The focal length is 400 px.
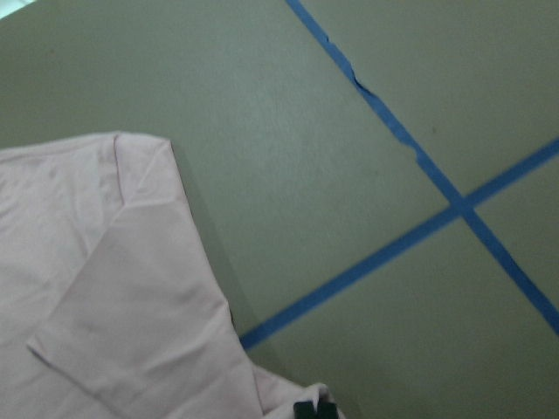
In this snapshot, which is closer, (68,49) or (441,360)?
(441,360)

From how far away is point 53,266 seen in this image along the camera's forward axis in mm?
302

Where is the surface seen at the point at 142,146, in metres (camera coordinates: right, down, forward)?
(-0.114, -0.052, 0.335)

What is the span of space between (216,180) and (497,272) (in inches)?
8.34

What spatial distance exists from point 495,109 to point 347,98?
4.57 inches

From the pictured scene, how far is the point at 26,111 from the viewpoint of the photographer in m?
0.370

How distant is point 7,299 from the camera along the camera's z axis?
0.972ft

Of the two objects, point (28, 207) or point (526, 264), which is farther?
point (28, 207)

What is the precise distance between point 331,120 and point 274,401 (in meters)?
0.213

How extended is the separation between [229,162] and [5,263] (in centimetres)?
18.7

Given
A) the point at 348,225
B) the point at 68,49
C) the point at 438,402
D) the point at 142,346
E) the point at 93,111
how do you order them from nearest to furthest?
the point at 438,402, the point at 142,346, the point at 348,225, the point at 93,111, the point at 68,49

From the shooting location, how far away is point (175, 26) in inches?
15.53

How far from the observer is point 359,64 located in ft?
1.149

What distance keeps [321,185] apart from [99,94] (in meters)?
0.224

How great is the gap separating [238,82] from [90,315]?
222 millimetres

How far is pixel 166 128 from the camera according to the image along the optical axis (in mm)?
345

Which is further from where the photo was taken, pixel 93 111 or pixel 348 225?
pixel 93 111

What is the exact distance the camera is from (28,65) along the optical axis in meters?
0.393

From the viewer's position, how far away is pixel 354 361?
25.6cm

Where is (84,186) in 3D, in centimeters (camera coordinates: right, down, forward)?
(-16.0, -1.8, 32.8)

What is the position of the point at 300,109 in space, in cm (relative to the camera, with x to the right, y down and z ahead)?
(1.6, -8.3, 33.8)

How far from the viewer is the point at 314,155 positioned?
12.55 inches

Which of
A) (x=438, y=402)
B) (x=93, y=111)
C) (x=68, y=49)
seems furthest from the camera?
(x=68, y=49)
